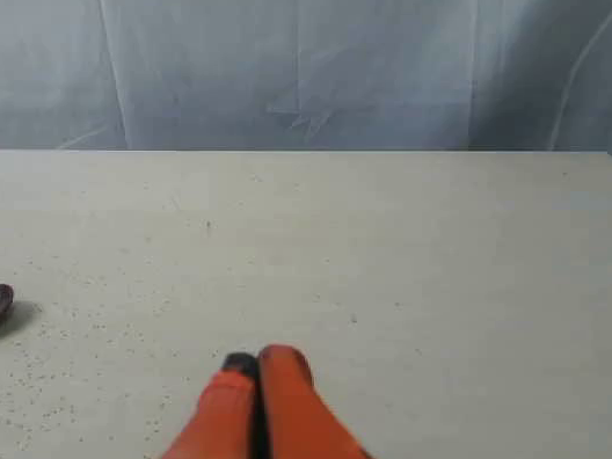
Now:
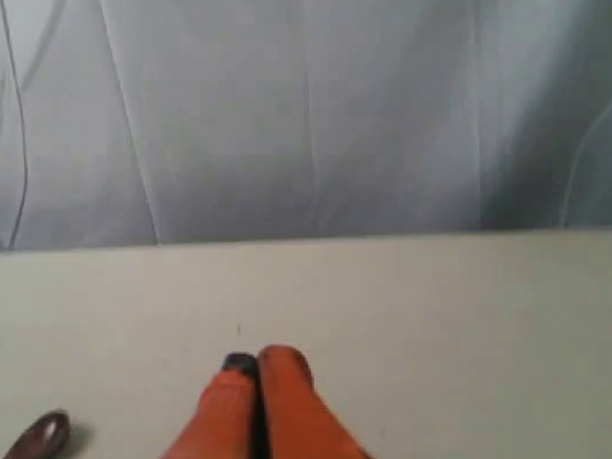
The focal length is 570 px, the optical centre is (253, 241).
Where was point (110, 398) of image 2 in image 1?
[62, 277]
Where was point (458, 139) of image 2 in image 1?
[452, 50]
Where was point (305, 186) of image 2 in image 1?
[288, 95]
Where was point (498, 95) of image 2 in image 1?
[498, 2]
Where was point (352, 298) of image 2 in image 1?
[329, 198]
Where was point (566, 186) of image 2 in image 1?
[559, 108]
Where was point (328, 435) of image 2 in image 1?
on the gripper
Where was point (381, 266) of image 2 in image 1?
[362, 171]
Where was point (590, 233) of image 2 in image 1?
[581, 150]
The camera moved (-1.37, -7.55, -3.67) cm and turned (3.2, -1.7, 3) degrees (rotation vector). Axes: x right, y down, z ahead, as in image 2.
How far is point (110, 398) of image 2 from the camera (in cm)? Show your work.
Same point in image 1: (62, 277)
Lens distortion: small
With the camera's turn undone = (62, 277) rotated by (-3.2, 1.7, -3) degrees = (83, 318)
Disparity in y = 318 - 398 = -80 px
Pixels from centre = 318 - 241 = 77 px
Depth = (focal length · move down - pixels from centre · move ahead) / disparity = (570 · (-7.55) - 77 · (-3.67)) / (-80) = (-4303.5 - (-282.59)) / (-80) = -4020.91 / (-80) = 50.3 cm
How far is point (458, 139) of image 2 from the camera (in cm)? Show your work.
Same point in image 1: (452, 50)
Lens distortion: small
With the camera's turn undone = (452, 50) rotated by (-3.2, 1.7, -3) degrees = (458, 73)
Disparity in y = 73 - 139 = -66 px
Pixels from centre = 73 - 241 = -168 px
Depth = (focal length · move down - pixels from centre · move ahead) / disparity = (570 · (-7.55) - (-168) · (-3.67)) / (-66) = (-4303.5 - 616.56) / (-66) = -4920.06 / (-66) = 74.5 cm
